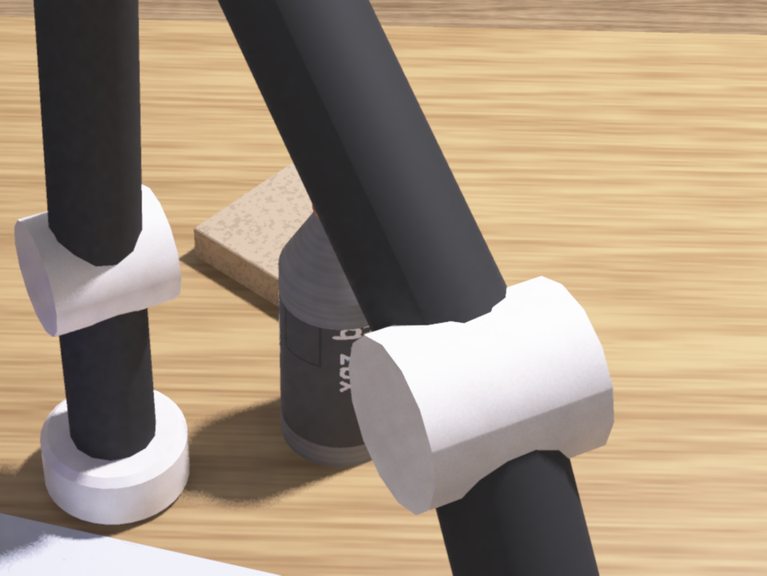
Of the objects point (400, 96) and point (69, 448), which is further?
point (69, 448)

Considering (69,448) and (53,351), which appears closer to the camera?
(69,448)

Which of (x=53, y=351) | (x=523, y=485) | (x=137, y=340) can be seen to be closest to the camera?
(x=523, y=485)

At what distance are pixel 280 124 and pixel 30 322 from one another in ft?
1.810

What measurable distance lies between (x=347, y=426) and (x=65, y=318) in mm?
183

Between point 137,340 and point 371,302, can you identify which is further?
point 137,340

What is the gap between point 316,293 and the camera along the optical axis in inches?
40.33

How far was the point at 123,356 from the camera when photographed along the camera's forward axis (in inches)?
39.72

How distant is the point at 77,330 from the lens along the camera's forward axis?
0.996m

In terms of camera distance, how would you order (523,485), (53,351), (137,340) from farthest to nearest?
1. (53,351)
2. (137,340)
3. (523,485)

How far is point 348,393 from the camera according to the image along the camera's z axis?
106.4 cm

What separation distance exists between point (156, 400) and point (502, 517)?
487mm

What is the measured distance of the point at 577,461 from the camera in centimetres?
110.8

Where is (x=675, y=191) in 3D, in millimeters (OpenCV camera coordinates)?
(183, -60, 1284)

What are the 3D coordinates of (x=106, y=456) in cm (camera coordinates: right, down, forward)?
(-14.2, 8.6, 105.1)

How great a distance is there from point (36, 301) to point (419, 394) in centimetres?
42.5

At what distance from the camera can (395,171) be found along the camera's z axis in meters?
0.640

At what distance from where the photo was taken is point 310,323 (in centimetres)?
103.7

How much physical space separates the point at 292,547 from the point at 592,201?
337 mm

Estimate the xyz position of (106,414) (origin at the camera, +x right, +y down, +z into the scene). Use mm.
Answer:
(-139, 64, 1031)

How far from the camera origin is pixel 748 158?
1.310 metres

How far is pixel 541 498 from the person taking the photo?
2.059 feet

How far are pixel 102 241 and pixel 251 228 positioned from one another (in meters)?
0.266
